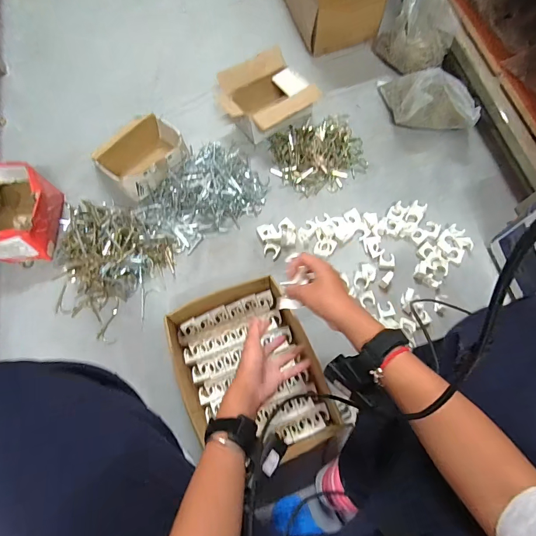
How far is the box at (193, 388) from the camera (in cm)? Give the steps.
Edges: (220, 290), (288, 460)
Real size ~ 33.8 cm
Size in pixels = sqrt((288 - 220)**2 + (460 - 290)**2) = 183 px
Focal length ~ 350 px
Depth = focal length * real size / size in pixels = 350 * 33.8 / 183 = 64.6 cm
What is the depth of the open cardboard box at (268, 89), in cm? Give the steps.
Edges: (234, 123), (315, 84)
Real size ~ 22.1 cm
Size in pixels = sqrt((315 - 234)**2 + (123 - 84)**2) = 90 px
Depth = focal length * real size / size in pixels = 350 * 22.1 / 90 = 85.9 cm
